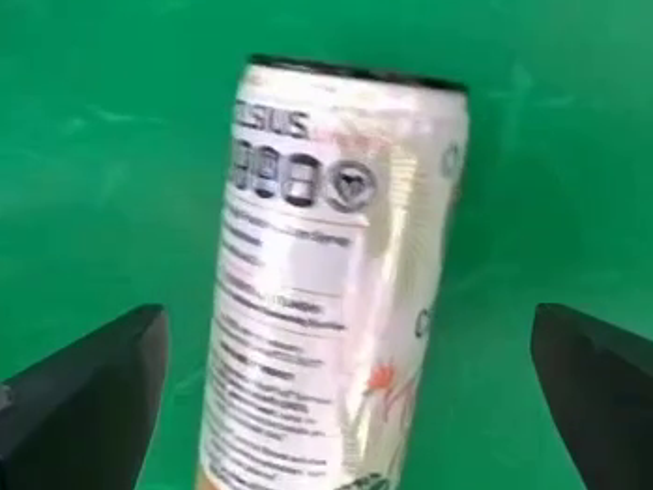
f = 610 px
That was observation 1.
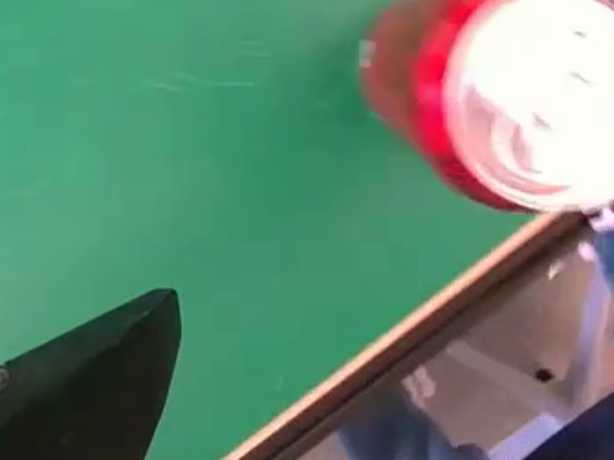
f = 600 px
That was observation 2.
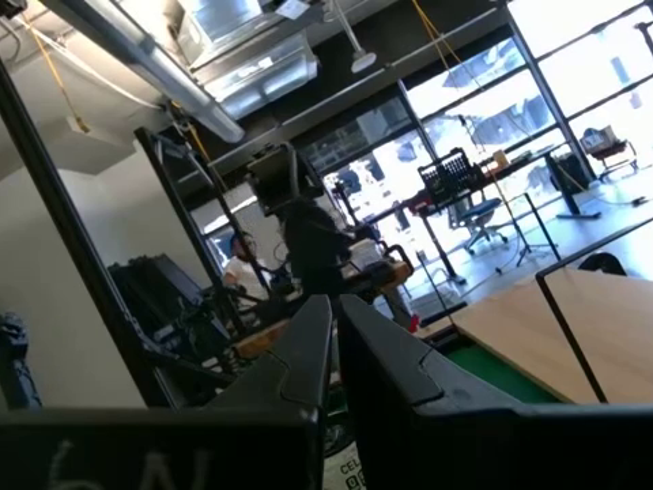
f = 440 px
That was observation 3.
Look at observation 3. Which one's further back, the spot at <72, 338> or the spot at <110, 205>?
The farther one is the spot at <110, 205>.
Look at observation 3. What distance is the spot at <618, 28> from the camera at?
The spot at <618, 28> sits about 4035 mm away.
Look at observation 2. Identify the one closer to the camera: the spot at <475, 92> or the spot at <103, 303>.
The spot at <475, 92>, by the look of it.
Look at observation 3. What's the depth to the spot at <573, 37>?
About 4095 mm from the camera.
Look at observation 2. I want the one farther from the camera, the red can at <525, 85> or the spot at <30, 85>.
It's the spot at <30, 85>.
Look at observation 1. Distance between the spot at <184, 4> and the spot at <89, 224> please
Roughly 82 mm.
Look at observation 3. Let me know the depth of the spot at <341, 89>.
Looks like 4350 mm.
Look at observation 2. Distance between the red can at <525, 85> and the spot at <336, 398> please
It comes to 204 mm.
